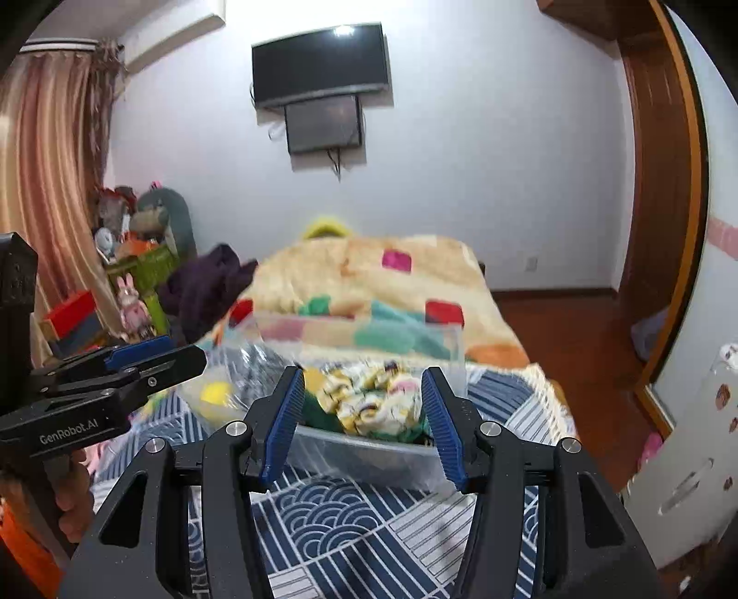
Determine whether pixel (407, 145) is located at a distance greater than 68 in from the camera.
No.
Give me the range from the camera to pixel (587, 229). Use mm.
1398 mm.
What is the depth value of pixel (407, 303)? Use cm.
I'd estimate 62.7 cm.
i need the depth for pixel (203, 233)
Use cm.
Approximately 159.5 cm.
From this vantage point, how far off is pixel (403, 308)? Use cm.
Approximately 61.8 cm.
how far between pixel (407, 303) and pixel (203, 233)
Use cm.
Estimated: 154.8 cm.
